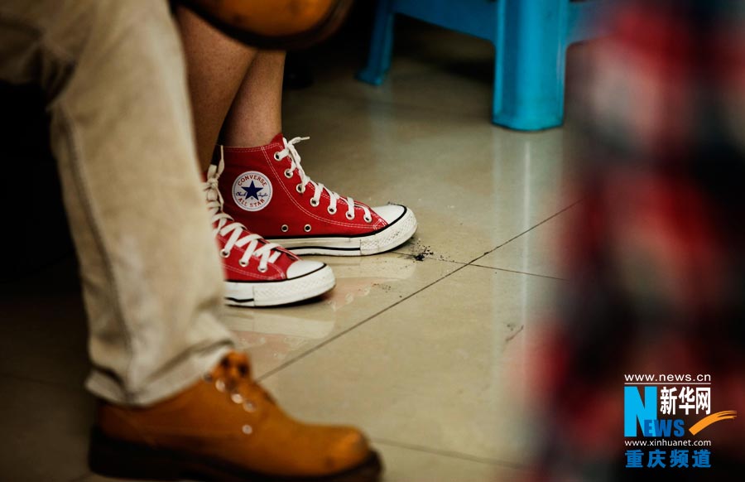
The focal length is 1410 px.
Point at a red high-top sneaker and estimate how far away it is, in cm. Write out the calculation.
Position in the image: (305, 204)
Edge pixels: (224, 173), (398, 244)
Size in the image = √((398 − 224)² + (244 − 173)²) = 188 px
Physical size ≈ 22.0 cm
Depth = focal length × physical size ÷ size in the image = 1410 × 22.0 ÷ 188 = 165.0 cm
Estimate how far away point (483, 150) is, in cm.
206.4
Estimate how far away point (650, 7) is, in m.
0.759
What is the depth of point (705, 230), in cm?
76.2
